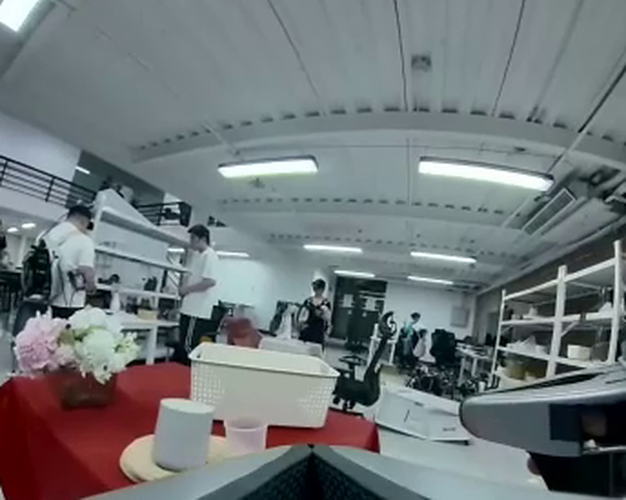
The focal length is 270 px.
- In three-dimensional space, how far apart are the spot at pixel [350, 453] and the spot at pixel [486, 313] in metres? Leave out the unit.
= 5.81
- Tell me the distance from the camera to the spot at pixel [535, 313]. Report lengths in metres. Leave out the unit.
= 3.29
- I'd like to know the distance between the spot at pixel [535, 313] and the spot at pixel [317, 477]. Report lengths in metres. Leave out the unit.
= 4.61
- I need to know: is the spot at pixel [184, 120] nearer the camera than the spot at pixel [317, 477] is?
= No
- Find which of the spot at pixel [350, 453] and the spot at pixel [486, 313] lies farther from the camera.
= spot at pixel [486, 313]
- Check whether the spot at pixel [359, 211] lies at a greater depth than the spot at pixel [284, 253].
= No
- Taking depth into account, what's the distance between the spot at pixel [359, 211] and the spot at pixel [284, 253] in metres? Leave out the unit.
= 1.95
